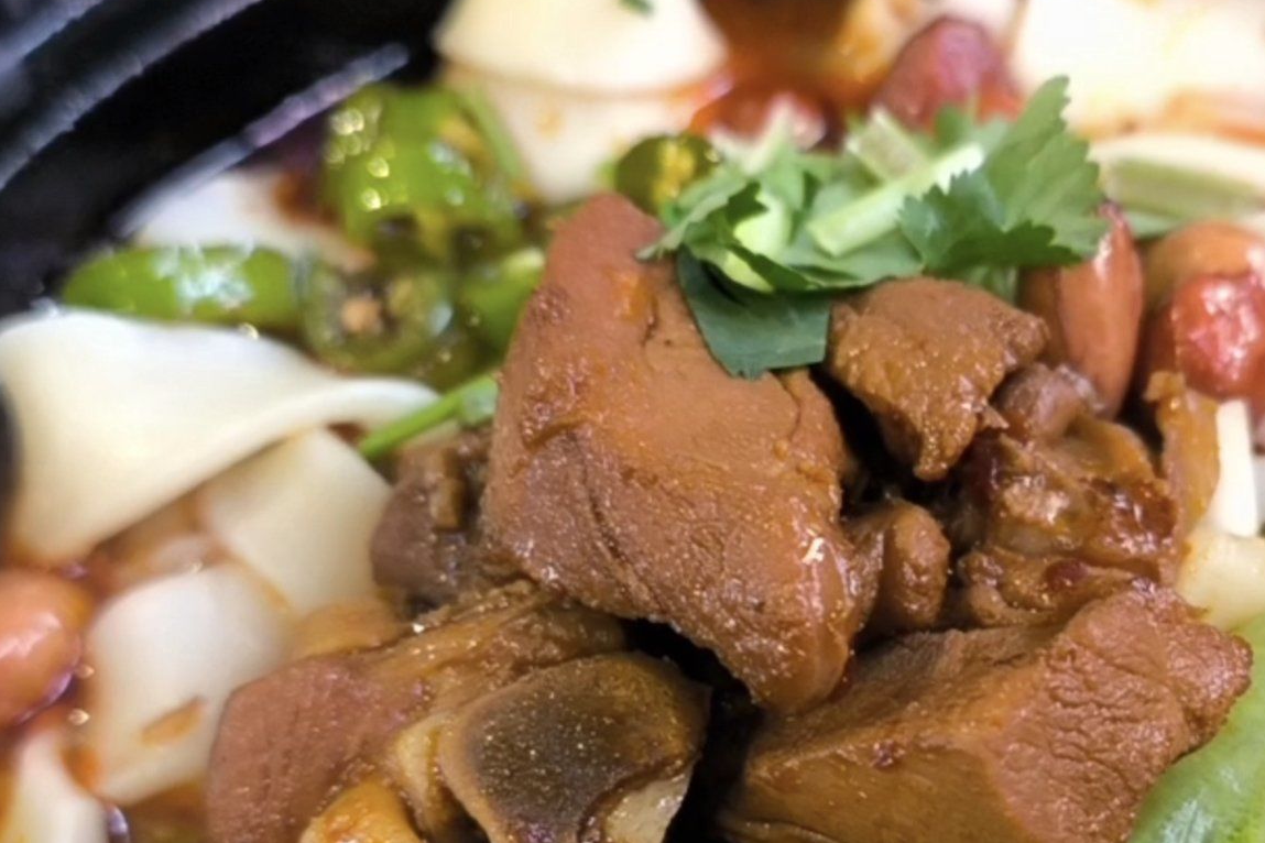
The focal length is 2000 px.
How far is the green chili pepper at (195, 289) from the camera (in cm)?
19.6
